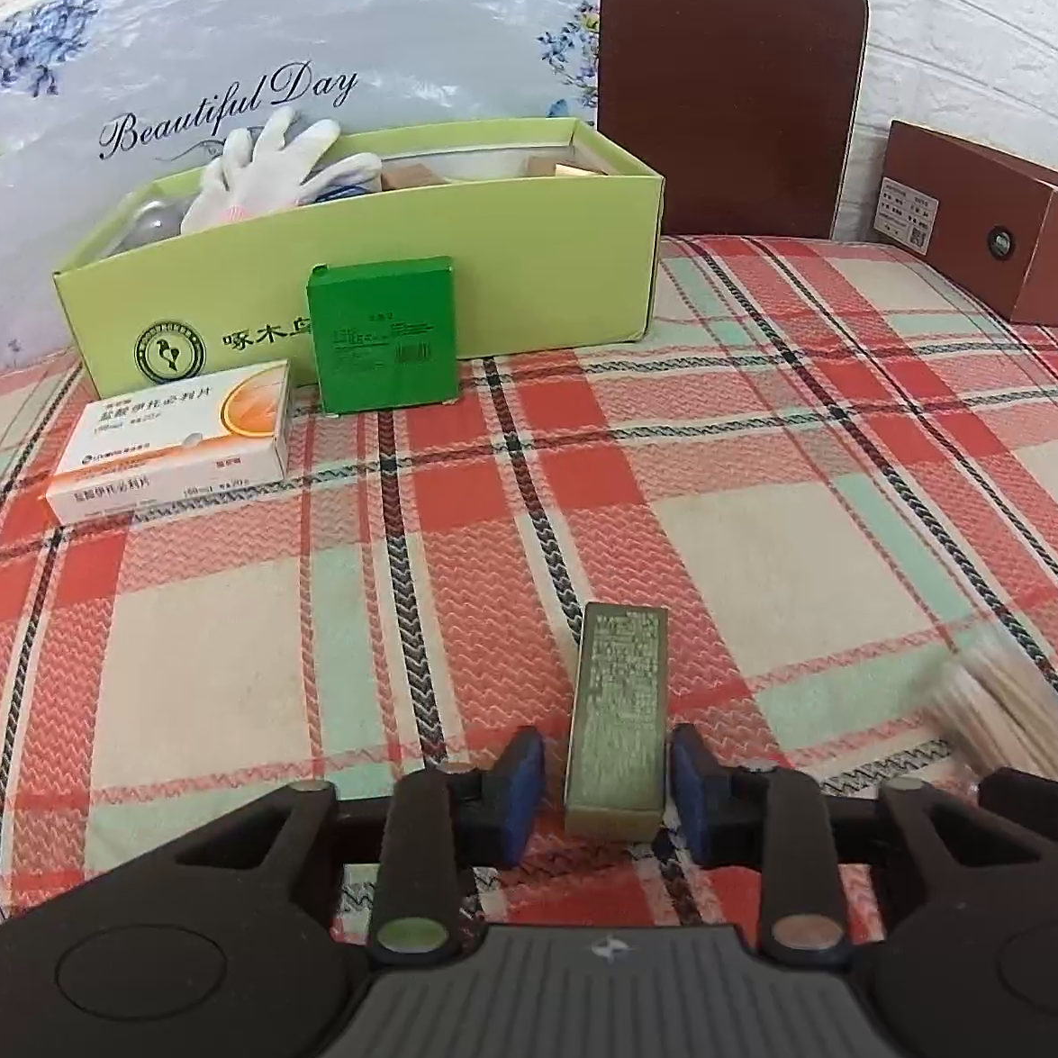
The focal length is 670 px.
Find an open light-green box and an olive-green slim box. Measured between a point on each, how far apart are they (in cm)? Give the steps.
Open light-green box: at (543, 260), depth ≈ 27.0 cm
Olive-green slim box: at (619, 716), depth ≈ 15.2 cm
Difference across the image ≈ 17.4 cm
Depth difference = 27.0 - 15.2 = 11.8 cm
Straight-line distance = √(difference across the image² + depth difference²) = √(17.4² + 11.8²) = 21.0 cm
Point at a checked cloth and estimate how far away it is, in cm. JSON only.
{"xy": [799, 527], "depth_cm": 24.3}
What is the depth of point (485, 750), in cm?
17.3
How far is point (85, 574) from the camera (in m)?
0.200
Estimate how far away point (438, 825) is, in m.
0.084
